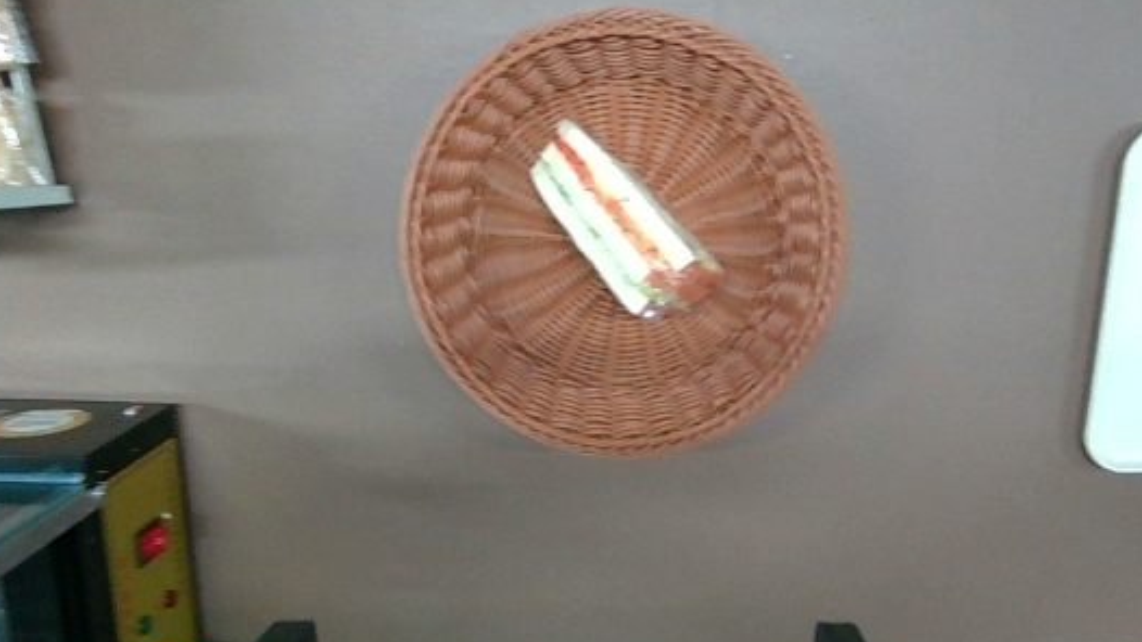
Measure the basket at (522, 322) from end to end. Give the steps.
Physical size ≈ 29.3 cm
Opposite edges: (624, 9), (624, 454)
Size in the image = 454 - 9 = 445 px
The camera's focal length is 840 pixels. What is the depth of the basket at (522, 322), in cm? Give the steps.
Depth = focal length × physical size / size in the image = 840 × 29.3 / 445 = 55.3 cm
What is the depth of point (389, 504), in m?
0.658
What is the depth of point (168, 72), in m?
0.577
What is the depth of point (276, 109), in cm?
58.4
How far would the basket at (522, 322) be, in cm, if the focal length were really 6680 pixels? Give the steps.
Depth = focal length × physical size / size in the image = 6680 × 29.3 / 445 = 439.8 cm
